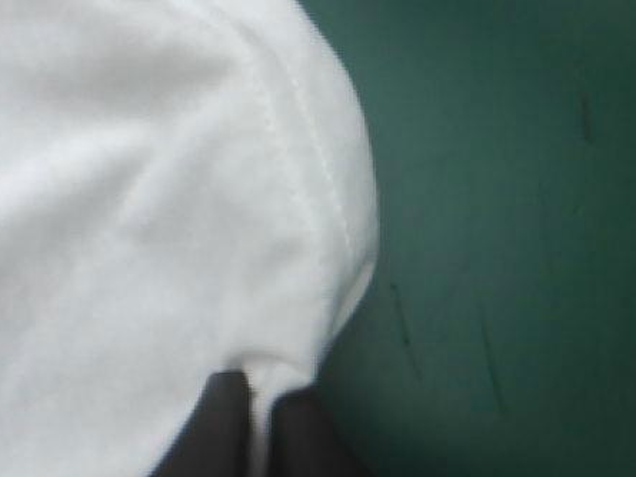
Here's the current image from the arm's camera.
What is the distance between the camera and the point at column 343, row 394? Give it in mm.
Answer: 116 millimeters
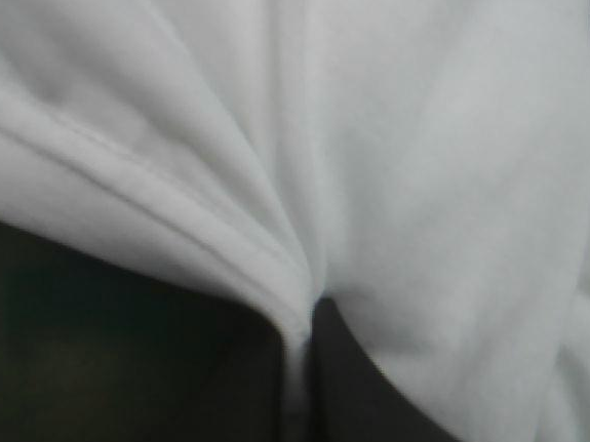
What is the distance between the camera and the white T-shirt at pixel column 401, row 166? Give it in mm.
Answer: 117 millimeters
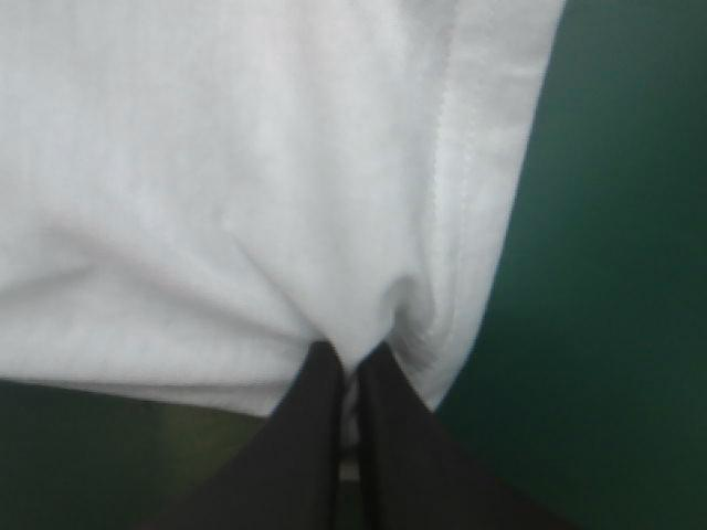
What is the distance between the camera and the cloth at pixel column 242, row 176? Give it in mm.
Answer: 114 millimeters
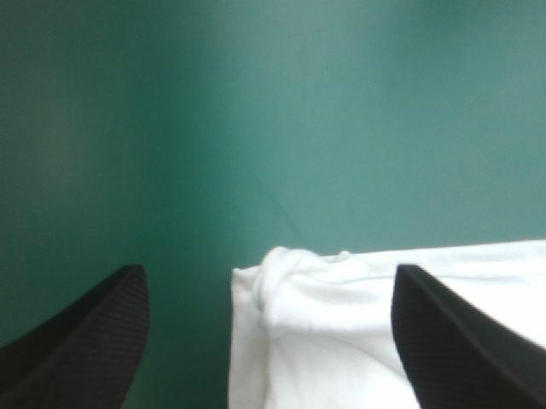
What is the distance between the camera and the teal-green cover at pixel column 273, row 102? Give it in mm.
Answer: 266 millimeters
